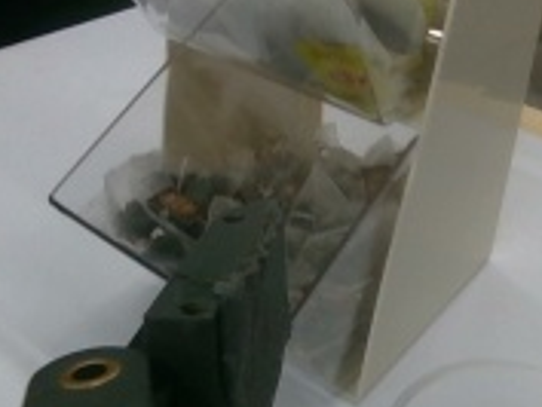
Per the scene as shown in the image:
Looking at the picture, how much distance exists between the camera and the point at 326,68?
22.3cm

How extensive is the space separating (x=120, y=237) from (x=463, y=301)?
17.4 centimetres

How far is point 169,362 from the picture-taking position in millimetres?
73

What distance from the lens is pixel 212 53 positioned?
0.891 feet

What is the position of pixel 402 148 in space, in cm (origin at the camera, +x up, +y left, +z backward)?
(2.3, -5.4, -26.7)

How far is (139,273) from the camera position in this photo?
36.5cm

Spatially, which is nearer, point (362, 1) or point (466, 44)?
point (362, 1)

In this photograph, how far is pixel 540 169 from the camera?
0.428 meters

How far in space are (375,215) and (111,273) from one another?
174mm

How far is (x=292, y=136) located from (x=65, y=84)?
0.900 feet

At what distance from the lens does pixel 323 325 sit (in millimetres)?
260

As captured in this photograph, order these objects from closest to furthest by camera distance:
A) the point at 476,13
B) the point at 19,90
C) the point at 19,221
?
the point at 476,13
the point at 19,221
the point at 19,90

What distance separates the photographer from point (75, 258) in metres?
0.379

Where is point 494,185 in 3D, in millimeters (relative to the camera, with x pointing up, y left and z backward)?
(9, -110, -316)

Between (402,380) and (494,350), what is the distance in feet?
0.165

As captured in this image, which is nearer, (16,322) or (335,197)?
(335,197)

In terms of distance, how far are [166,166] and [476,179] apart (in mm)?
139

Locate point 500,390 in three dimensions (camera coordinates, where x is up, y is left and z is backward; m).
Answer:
(-0.057, -0.070, -0.194)

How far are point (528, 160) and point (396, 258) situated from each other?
22.4 cm

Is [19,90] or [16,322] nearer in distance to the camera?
[16,322]

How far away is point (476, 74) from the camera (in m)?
0.247

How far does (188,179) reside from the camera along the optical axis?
0.311 meters

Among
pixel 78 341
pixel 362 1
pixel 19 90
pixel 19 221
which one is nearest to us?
pixel 362 1
